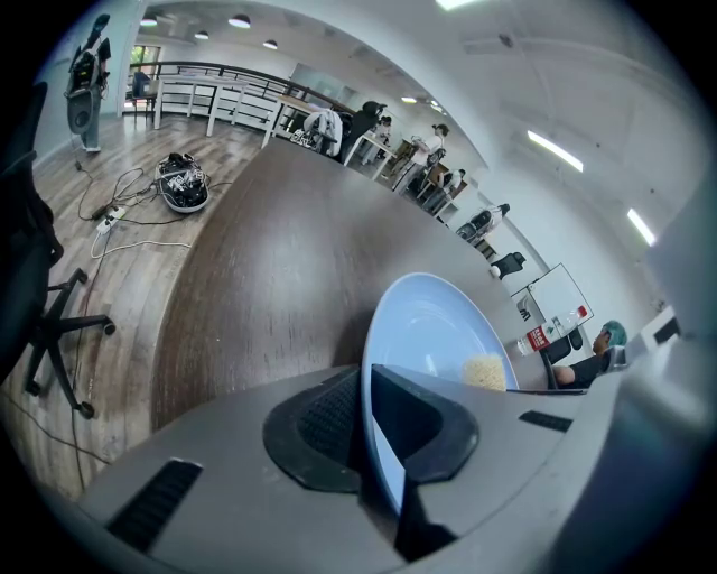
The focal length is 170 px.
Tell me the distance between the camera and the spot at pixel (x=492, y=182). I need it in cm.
about 327.8 cm

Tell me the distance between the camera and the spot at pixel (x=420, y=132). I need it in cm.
about 359.5 cm

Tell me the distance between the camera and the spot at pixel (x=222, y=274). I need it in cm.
about 10.1 cm

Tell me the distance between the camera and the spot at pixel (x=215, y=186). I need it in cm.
about 98.4 cm

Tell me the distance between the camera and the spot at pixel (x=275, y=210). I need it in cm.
about 16.6 cm

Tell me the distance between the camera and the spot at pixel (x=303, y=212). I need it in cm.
about 18.9 cm

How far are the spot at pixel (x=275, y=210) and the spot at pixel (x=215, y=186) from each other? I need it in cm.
about 152.2 cm

